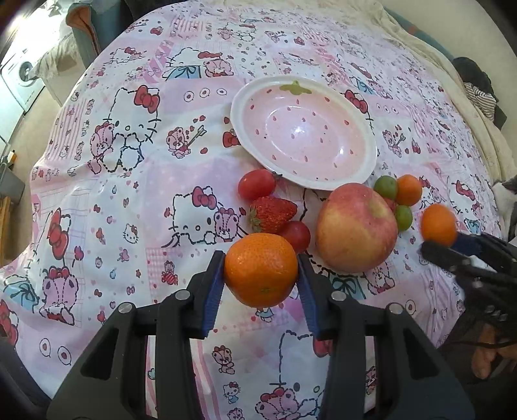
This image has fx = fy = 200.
The wider of the big red apple and the small orange at pixel (x=261, y=264) in real life is the big red apple.
Measured along the camera's axes, the move that sends the small orange at pixel (x=261, y=264) to where the pink Hello Kitty cloth at pixel (x=141, y=168) is comes to 12.3 centimetres left, 6.8 centimetres up and 8.3 centimetres forward.
Sliding the big red apple over to the pink strawberry-print bowl at pixel (x=295, y=124) would move it in the image in this vertical direction: up.
In image terms, the vertical direction the strawberry at pixel (x=270, y=213) must move to reach the pink strawberry-print bowl at pixel (x=295, y=124) is up.
If the pink Hello Kitty cloth at pixel (x=141, y=168) were picked up and set down at the pink strawberry-print bowl at pixel (x=295, y=124), it would have traveled across the image to the right.
The big red apple, as compared with the pink Hello Kitty cloth at pixel (x=141, y=168), is found further to the right in the image.
In this photo, the way the pink Hello Kitty cloth at pixel (x=141, y=168) must go, left or right, to reach the strawberry at pixel (x=270, y=213) is right.
